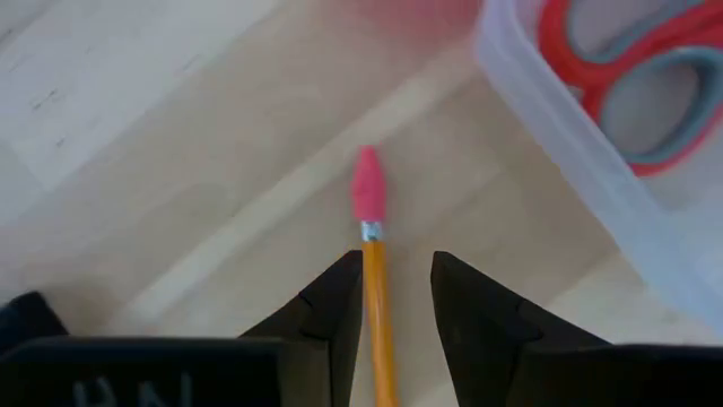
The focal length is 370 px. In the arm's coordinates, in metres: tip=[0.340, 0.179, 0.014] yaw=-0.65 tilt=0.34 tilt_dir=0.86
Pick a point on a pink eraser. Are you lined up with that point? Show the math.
Pink eraser: pixel (369, 196)
Going straight down, the gripper lands at: (392, 259)
Offset right in the picture ≈ -0.008 m
Offset up in the picture ≈ 0.023 m
Picture right, in the arm's axes = (cos(yaw), sin(yaw)) = (cos(-0.65), sin(-0.65)) = (0.796, -0.605)
Picture up, in the arm's axes = (-sin(yaw), cos(yaw)) = (0.605, 0.796)
Move = offset right * picture right + offset up * picture up = -0.008 * (0.796, -0.605) + 0.023 * (0.605, 0.796) = (0.008, 0.023) m
New position = tip + move = (0.340, 0.179) + (0.008, 0.023) = (0.348, 0.202) m
Length of the move = sqrt(0.008^2 + 0.023^2) = 0.024 m
Lined up (within 0.02 m)? 0.024 >= 0.02, so no
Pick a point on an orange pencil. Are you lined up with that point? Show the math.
Orange pencil: pixel (375, 305)
Going straight down, the gripper lands at: (392, 259)
Offset right in the picture ≈ -0.006 m
Offset up in the picture ≈ -0.015 m
Picture right, in the arm's axes = (cos(yaw), sin(yaw)) = (cos(-0.65), sin(-0.65)) = (0.796, -0.605)
Picture up, in the arm's axes = (-sin(yaw), cos(yaw)) = (0.605, 0.796)
Move = offset right * picture right + offset up * picture up = -0.006 * (0.796, -0.605) + (-0.015) * (0.605, 0.796) = (-0.014, -0.008) m
New position = tip + move = (0.340, 0.179) + (-0.014, -0.008) = (0.326, 0.171) m
Length of the move = sqrt((-0.014)^2 + (-0.008)^2) = 0.016 m
Lined up (within 0.02 m)? 0.016 < 0.02, so yes
